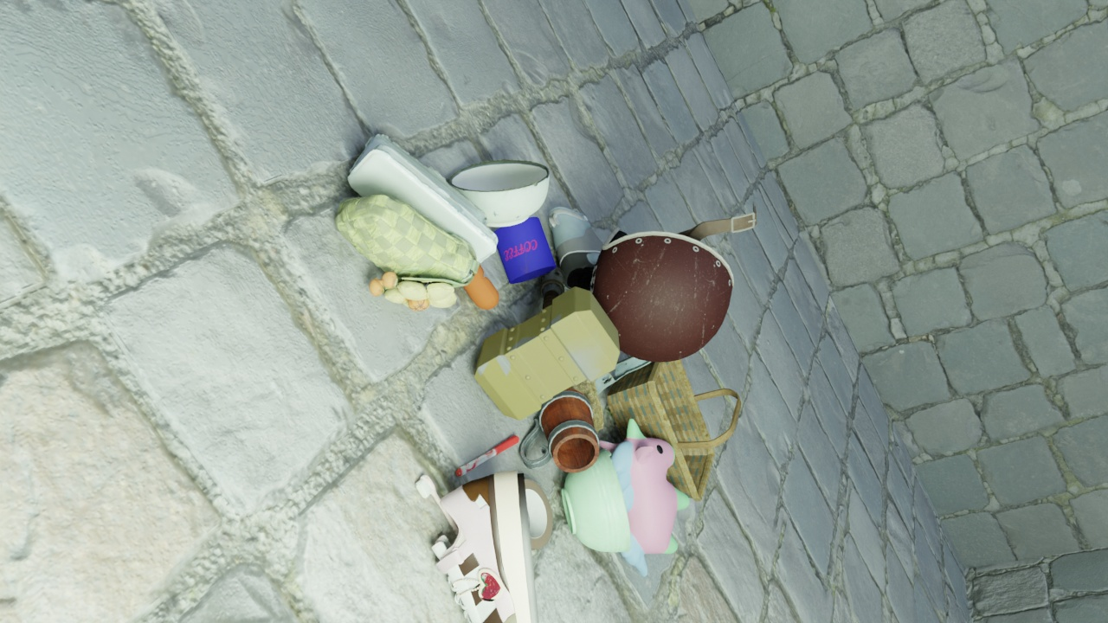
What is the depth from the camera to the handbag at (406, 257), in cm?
100.7
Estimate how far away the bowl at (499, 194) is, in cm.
122.0
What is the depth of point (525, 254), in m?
1.241
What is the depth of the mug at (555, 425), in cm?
115.1
